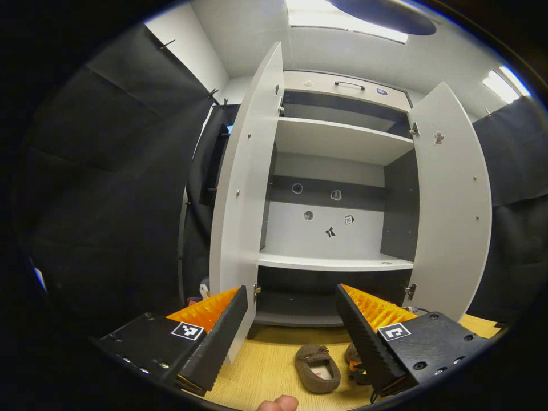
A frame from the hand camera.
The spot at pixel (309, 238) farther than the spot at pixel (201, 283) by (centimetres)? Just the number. 26.5
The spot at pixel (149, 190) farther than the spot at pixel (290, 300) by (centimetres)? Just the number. 21.6
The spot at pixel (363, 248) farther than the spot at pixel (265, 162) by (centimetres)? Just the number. 31.1
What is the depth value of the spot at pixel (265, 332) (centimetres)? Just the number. 48.2
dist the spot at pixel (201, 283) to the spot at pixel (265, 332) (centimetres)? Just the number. 28.8
